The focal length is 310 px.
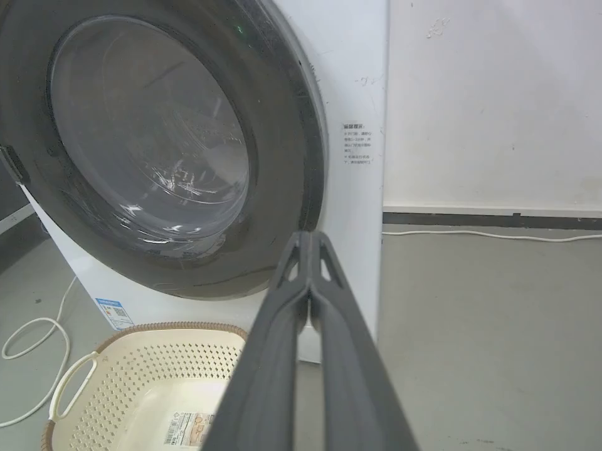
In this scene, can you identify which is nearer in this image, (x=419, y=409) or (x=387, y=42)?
(x=387, y=42)

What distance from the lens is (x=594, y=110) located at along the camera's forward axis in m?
0.705

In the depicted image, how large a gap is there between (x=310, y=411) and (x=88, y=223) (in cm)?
50.7

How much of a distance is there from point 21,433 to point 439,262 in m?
1.023

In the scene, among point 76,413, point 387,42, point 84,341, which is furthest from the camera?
point 84,341

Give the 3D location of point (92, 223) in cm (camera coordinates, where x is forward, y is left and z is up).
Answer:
(49.1, 33.8, 0.4)

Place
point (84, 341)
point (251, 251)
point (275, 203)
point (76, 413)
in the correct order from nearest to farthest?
point (275, 203)
point (251, 251)
point (76, 413)
point (84, 341)

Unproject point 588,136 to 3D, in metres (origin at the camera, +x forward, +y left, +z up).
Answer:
(0.737, -0.719, 0.224)

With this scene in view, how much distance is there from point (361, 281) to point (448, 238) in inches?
23.07

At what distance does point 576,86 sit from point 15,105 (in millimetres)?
1090

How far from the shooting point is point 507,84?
721mm

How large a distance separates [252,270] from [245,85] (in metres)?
0.233

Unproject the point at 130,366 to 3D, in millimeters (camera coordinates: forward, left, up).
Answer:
(588, 331, -274)

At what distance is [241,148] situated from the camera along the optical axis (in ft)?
1.344

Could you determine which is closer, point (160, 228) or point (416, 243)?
point (160, 228)

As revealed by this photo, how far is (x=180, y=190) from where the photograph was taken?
1.580 ft

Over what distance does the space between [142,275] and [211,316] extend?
15.9cm

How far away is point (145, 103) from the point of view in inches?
16.14

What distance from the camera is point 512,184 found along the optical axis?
84.0 cm

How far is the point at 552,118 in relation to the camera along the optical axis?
73.4 cm

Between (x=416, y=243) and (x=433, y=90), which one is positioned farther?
(x=416, y=243)

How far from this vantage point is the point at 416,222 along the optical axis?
0.973m

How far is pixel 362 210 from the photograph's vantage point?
0.383 metres
